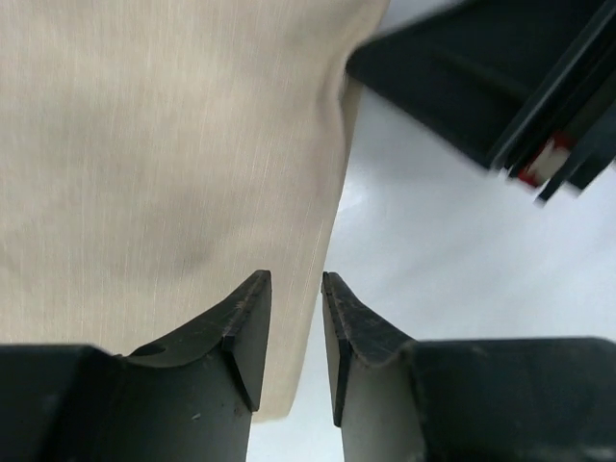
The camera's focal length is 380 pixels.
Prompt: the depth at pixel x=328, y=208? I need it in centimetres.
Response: Approximately 20 cm.

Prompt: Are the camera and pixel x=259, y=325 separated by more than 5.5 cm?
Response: Yep.

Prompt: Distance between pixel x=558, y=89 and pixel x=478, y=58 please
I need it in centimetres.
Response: Approximately 3 cm.

